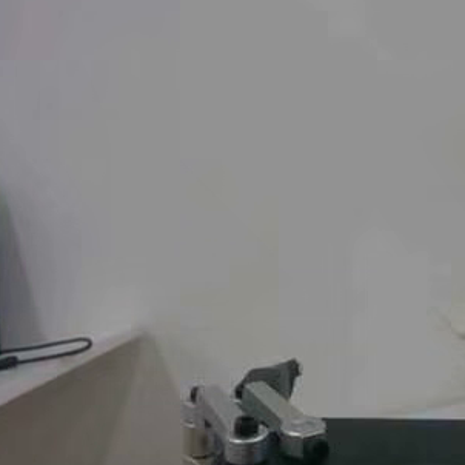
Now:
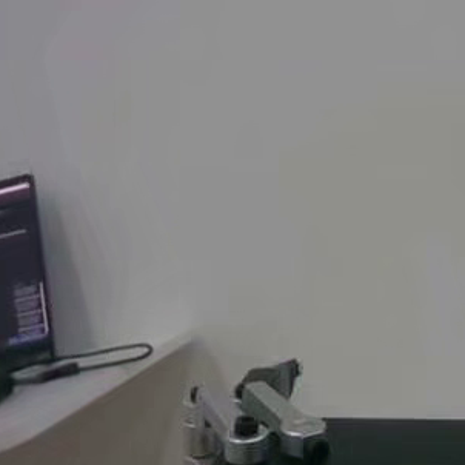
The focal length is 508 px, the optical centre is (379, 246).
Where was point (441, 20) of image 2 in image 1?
[389, 30]
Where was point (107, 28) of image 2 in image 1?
[60, 27]
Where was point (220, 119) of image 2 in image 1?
[173, 119]
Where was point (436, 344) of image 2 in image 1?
[380, 343]
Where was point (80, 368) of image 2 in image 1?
[18, 361]
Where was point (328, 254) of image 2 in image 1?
[276, 254]
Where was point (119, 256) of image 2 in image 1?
[68, 252]
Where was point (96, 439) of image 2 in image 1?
[41, 435]
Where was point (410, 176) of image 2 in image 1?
[357, 179]
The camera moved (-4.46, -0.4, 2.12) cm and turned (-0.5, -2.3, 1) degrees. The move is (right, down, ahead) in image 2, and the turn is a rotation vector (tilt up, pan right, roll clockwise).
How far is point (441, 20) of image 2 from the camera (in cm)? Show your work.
Same point in image 1: (389, 30)
Lens distortion: small
Without the rotation = (389, 30) rotated by (0.5, 2.3, -1) degrees = (406, 24)
Disparity in x = 406 - 441 = -35 px
Pixels from centre = 406 - 379 = 27 px
Depth = (focal length * move right - pixels from centre * move ahead) / disparity = (508 * (-4.46) - 27 * 2.12) / (-35) = (-2265.68 - 57.24) / (-35) = -2322.92 / (-35) = 66.4 cm
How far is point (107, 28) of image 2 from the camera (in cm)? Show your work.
Same point in image 1: (60, 27)
Lens distortion: small
Without the rotation = (60, 27) rotated by (0.5, 2.3, -1) degrees = (83, 32)
Disparity in x = 83 - 107 = -24 px
Pixels from centre = 83 - 379 = -296 px
Depth = (focal length * move right - pixels from centre * move ahead) / disparity = (508 * (-4.46) - (-296) * 2.12) / (-24) = (-2265.68 - (-627.52)) / (-24) = -1638.16 / (-24) = 68.3 cm
